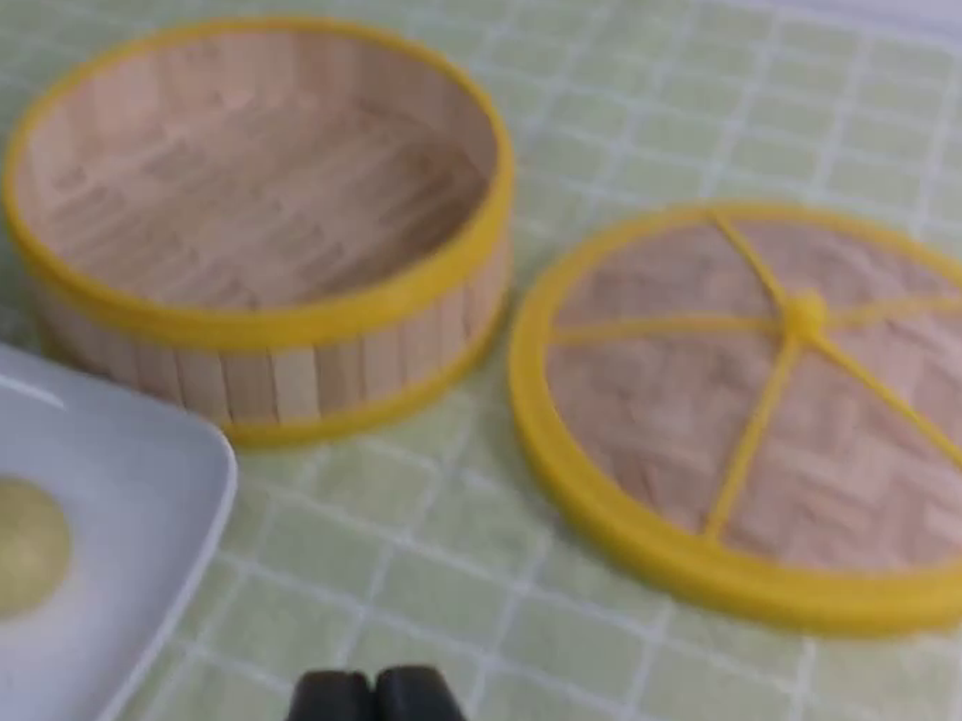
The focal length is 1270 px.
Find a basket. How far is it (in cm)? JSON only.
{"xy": [261, 173], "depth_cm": 61.4}
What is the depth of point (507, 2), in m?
0.774
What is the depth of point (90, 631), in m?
0.457
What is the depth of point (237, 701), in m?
0.442
